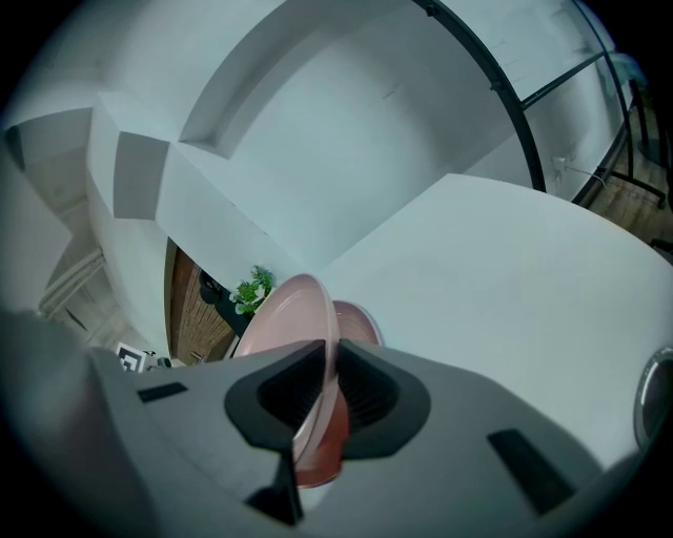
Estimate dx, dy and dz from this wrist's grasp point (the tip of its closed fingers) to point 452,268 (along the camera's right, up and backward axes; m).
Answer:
(0.156, 0.048, -0.068)

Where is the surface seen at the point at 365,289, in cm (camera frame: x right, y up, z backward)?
(5.6, -4.5, -28.6)

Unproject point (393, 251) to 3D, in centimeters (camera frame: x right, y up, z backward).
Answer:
(11.5, 2.6, -30.0)

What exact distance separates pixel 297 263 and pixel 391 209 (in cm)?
40.8

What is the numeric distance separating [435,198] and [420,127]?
34.1 cm

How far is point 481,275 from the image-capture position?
13.6cm

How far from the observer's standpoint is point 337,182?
548 millimetres

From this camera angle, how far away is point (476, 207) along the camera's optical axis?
0.199m

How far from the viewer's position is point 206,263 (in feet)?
1.936

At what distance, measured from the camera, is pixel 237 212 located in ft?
1.468

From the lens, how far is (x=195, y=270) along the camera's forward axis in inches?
35.68

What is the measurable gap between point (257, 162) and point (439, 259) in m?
0.682

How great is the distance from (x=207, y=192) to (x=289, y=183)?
29.6 centimetres

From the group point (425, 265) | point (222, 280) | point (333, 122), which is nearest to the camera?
point (425, 265)

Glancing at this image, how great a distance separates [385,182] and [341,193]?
6.64 inches

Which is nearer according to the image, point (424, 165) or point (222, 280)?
point (424, 165)

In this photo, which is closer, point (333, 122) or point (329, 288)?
point (329, 288)

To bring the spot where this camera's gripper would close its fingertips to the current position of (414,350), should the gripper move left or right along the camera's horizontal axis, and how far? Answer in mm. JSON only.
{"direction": "right", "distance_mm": 91}

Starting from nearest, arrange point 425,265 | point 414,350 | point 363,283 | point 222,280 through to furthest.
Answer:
point 414,350 < point 425,265 < point 363,283 < point 222,280

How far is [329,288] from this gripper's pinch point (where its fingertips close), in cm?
28.8

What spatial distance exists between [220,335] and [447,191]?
1996 mm

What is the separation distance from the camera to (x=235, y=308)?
71.4 centimetres

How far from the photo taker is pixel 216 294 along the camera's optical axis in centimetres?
76.0

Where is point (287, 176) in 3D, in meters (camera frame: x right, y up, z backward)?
(-0.180, 0.340, -0.549)

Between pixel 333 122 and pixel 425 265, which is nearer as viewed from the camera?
pixel 425 265

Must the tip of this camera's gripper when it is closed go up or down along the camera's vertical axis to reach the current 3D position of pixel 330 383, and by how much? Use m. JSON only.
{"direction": "down", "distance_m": 0.034}

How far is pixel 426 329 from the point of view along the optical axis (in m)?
0.151
